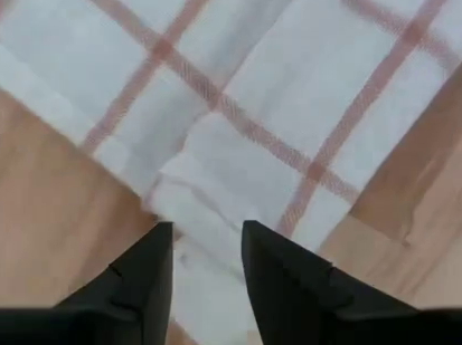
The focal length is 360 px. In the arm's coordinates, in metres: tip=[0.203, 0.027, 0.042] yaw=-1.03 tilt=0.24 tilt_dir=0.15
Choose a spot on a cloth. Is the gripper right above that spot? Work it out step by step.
Cloth: at (238, 85)
Going straight down, the gripper lands at: (191, 206)
Error right in the image ≈ 0.022 m
Error up in the image ≈ 0.053 m
Image right, in the arm's axes = (cos(yaw), sin(yaw)) = (cos(-1.03), sin(-1.03)) = (0.515, -0.857)
Image up, in the arm's axes = (-sin(yaw), cos(yaw)) = (0.857, 0.515)
Move = error right · image right + error up · image up = 0.022 · (0.515, -0.857) + 0.053 · (0.857, 0.515) = (0.057, 0.008) m
Target = tip + move = (0.203, 0.027) + (0.057, 0.008) = (0.260, 0.035) m
Distance to move = √(0.057² + 0.008²) = 0.058 m
Lined up (within 0.02 m)? 0.058 ≥ 0.02, so no
